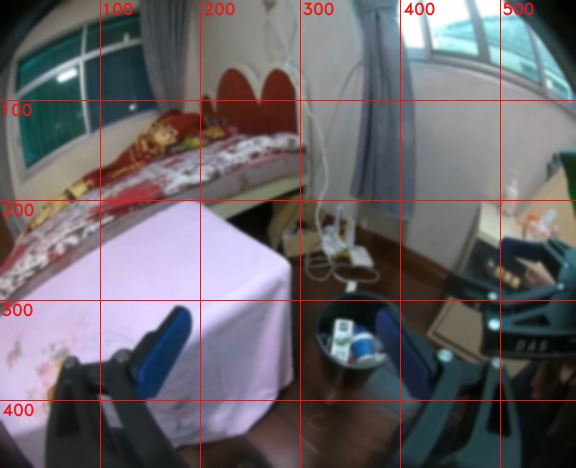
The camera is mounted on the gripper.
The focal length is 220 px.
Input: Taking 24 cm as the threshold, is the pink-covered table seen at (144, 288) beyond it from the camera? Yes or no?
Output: Yes
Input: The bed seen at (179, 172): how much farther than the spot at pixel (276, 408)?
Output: Roughly 26.6 cm.
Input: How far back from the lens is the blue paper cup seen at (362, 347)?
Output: I'd estimate 52.9 cm.
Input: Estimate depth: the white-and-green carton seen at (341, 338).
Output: Roughly 57.2 cm from the viewpoint.
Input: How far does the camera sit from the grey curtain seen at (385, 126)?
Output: Roughly 65.9 cm.
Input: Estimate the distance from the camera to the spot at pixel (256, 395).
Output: Approximately 46.8 cm.
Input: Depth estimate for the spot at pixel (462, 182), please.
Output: Roughly 64.2 cm from the viewpoint.
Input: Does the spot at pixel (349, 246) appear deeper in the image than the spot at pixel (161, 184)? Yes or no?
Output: Yes
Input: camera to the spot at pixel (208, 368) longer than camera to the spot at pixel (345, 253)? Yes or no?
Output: No
